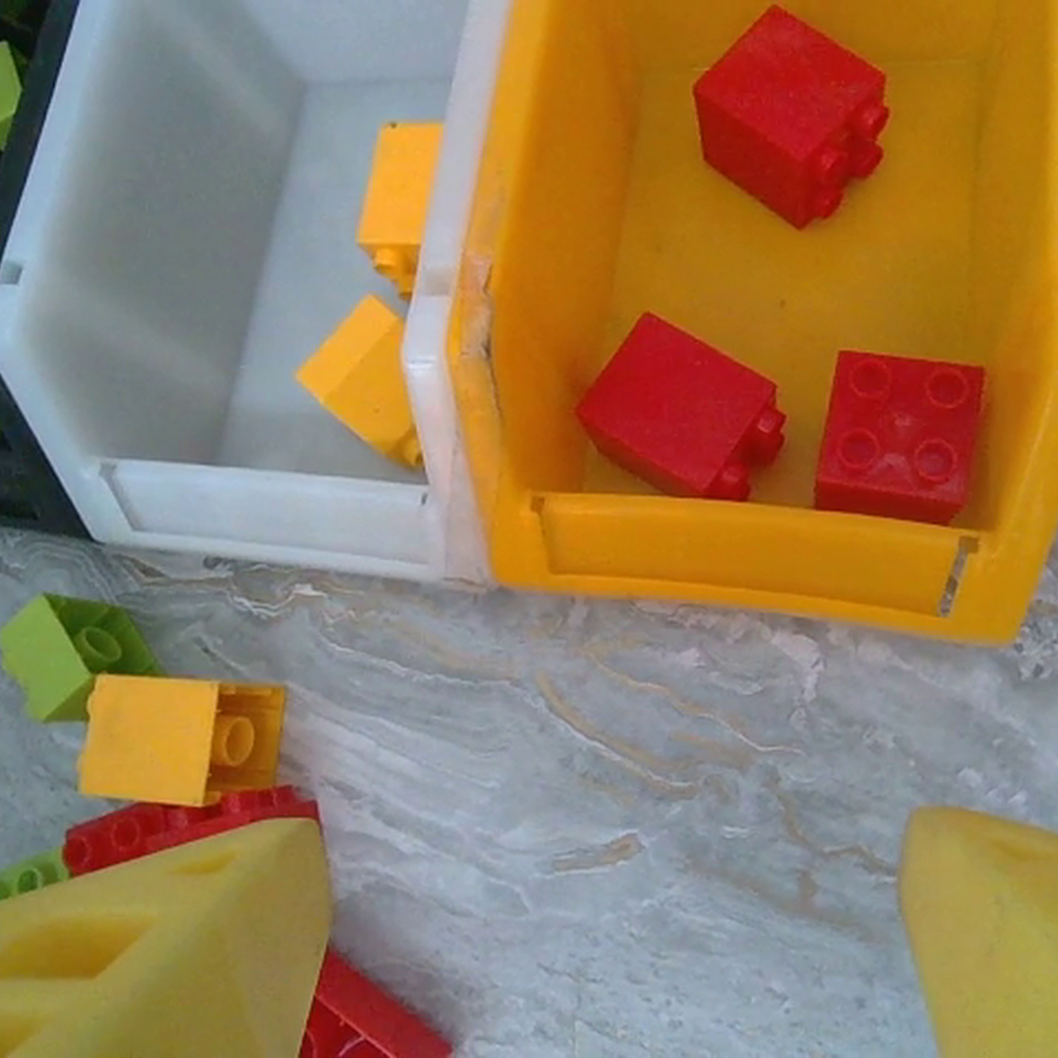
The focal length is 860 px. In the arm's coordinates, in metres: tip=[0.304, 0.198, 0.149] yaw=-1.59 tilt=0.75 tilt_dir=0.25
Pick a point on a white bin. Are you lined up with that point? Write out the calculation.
White bin: at (184, 258)
Going straight down, the gripper lands at: (741, 805)
Offset right in the picture ≈ -0.148 m
Offset up in the picture ≈ 0.155 m
Picture right, in the arm's axes = (cos(yaw), sin(yaw)) = (cos(-1.59), sin(-1.59)) = (-0.019, -1.000)
Picture up, in the arm's axes = (-sin(yaw), cos(yaw)) = (1.000, -0.019)
Move = offset right × picture right + offset up × picture up = -0.148 × (-0.019, -1.000) + 0.155 × (1.000, -0.019) = (0.158, 0.145) m
New position = tip + move = (0.304, 0.198) + (0.158, 0.145) = (0.462, 0.343) m
Length of the move = √(0.158² + 0.145²) = 0.214 m
Lined up (within 0.02 m)? 0.214 ≥ 0.02, so no
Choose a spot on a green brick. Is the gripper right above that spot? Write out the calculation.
Green brick: at (60, 640)
Going straight down, the gripper lands at: (741, 805)
Offset right in the picture ≈ -0.181 m
Offset up in the picture ≈ 0.047 m
Picture right, in the arm's axes = (cos(yaw), sin(yaw)) = (cos(-1.59), sin(-1.59)) = (-0.019, -1.000)
Picture up, in the arm's axes = (-sin(yaw), cos(yaw)) = (1.000, -0.019)
Move = offset right × picture right + offset up × picture up = -0.181 × (-0.019, -1.000) + 0.047 × (1.000, -0.019) = (0.050, 0.180) m
New position = tip + move = (0.304, 0.198) + (0.050, 0.180) = (0.354, 0.378) m
Length of the move = √(0.050² + 0.180²) = 0.187 m
Lined up (within 0.02 m)? 0.187 ≥ 0.02, so no
